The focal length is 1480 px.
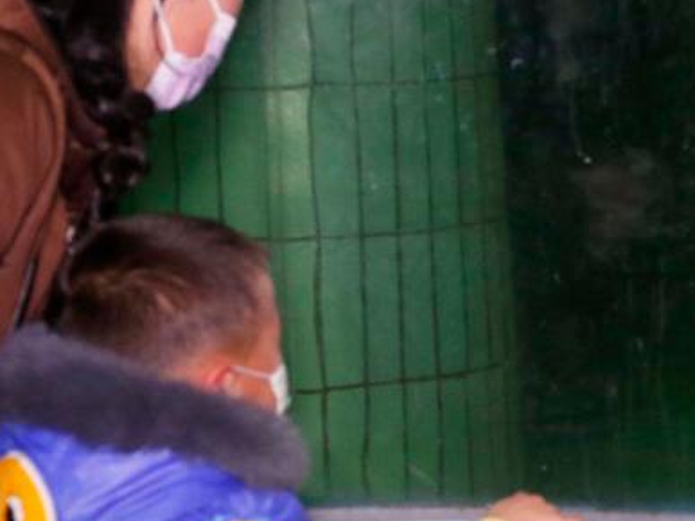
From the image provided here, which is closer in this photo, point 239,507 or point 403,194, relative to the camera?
point 239,507

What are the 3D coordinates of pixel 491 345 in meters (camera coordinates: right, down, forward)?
(0.38, 0.22, 3.87)

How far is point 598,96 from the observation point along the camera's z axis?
16.3 ft

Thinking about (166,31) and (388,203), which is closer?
(166,31)

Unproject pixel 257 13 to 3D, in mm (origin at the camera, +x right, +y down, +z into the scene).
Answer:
(-210, -590, 3639)

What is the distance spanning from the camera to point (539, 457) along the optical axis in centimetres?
489

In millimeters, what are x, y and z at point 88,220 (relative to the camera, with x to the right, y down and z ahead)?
(-204, -31, 1219)

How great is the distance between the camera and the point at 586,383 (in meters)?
5.51

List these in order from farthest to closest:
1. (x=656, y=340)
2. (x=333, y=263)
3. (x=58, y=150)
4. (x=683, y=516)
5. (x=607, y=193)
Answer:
(x=656, y=340), (x=607, y=193), (x=333, y=263), (x=683, y=516), (x=58, y=150)

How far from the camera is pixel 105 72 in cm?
111

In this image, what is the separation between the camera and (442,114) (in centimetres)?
374

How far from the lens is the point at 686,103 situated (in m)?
5.58

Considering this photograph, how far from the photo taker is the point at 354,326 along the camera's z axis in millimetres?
3720

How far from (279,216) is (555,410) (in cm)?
190

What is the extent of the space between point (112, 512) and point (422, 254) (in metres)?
2.70

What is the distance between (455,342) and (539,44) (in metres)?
1.30

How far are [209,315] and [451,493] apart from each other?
9.44 ft

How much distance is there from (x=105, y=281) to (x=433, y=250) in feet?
8.64

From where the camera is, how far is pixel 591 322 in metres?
5.67

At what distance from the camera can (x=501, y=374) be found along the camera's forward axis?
13.1 ft

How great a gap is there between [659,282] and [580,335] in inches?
26.2

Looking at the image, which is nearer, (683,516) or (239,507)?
(239,507)

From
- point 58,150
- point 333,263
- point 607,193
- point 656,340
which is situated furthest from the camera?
point 656,340
